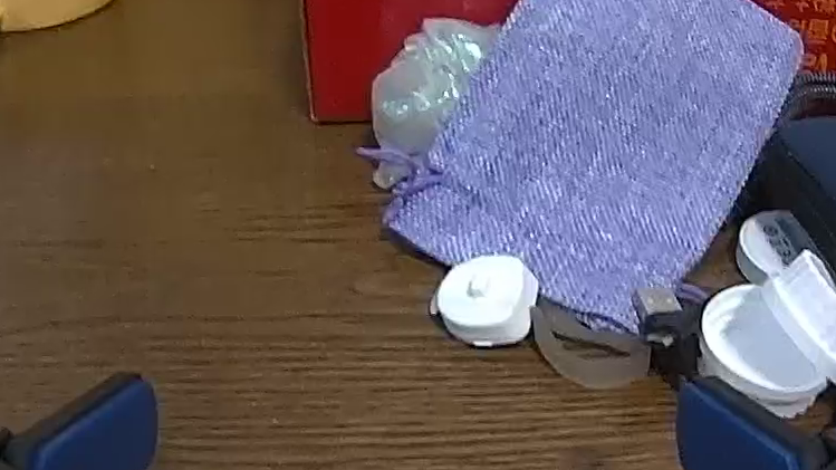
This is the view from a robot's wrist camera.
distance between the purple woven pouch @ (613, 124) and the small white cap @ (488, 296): 7.6 centimeters
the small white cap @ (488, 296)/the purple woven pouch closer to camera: the small white cap
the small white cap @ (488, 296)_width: 2.9 centimeters
